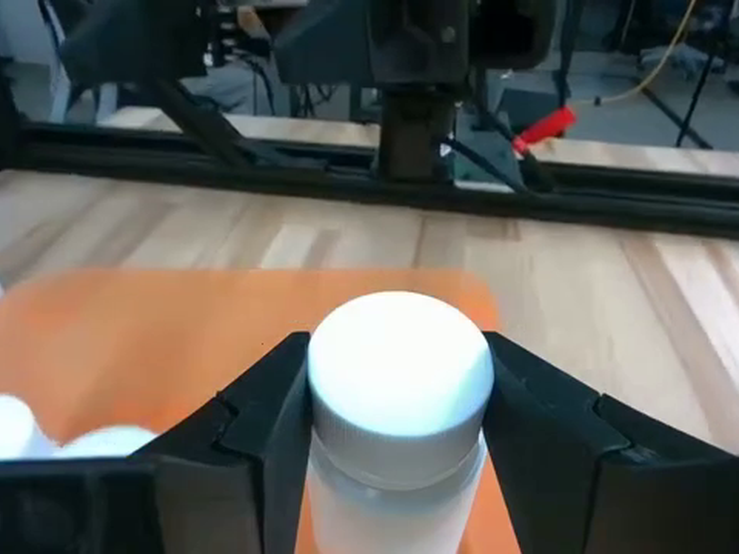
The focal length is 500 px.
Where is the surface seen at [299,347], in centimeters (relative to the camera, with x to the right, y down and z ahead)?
(-1.4, 1.3, 9.7)

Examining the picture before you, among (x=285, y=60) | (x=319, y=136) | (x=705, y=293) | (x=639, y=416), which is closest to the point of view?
(x=639, y=416)

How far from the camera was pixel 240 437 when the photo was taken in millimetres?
63

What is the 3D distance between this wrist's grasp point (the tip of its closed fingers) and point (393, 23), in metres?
0.116

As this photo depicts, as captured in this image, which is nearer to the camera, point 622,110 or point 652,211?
point 652,211

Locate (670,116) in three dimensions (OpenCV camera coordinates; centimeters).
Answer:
(182.9, -97.9, 307.4)

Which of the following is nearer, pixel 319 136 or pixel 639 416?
pixel 639 416

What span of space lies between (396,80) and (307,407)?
12.2cm

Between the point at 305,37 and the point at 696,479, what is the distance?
13.3 cm

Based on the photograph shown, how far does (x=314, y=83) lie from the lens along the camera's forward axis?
0.479 feet

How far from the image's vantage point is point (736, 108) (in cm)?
328.0

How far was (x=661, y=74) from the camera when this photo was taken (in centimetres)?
369.5

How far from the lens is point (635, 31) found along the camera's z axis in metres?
3.639

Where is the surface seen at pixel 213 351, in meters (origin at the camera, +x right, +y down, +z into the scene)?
(-0.071, 0.034, 0.225)

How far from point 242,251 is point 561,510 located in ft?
0.954

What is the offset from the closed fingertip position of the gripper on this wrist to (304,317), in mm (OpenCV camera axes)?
(-36, -1, 105)

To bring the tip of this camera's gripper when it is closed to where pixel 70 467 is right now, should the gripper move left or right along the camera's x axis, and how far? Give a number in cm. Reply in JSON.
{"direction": "left", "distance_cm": 2.8}

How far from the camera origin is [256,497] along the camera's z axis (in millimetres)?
62

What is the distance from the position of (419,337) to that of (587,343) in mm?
191

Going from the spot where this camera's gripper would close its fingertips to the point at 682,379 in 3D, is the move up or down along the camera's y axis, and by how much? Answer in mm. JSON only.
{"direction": "down", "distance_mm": 33}

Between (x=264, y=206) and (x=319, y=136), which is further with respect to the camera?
(x=319, y=136)

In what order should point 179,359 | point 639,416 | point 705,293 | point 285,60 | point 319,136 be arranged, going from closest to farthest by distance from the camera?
point 639,416, point 285,60, point 179,359, point 705,293, point 319,136

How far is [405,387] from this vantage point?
0.336ft

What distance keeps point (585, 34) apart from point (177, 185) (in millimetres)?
4077

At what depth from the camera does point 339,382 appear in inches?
4.06

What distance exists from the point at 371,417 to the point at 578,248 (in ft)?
0.960

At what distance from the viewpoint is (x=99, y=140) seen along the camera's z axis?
449mm
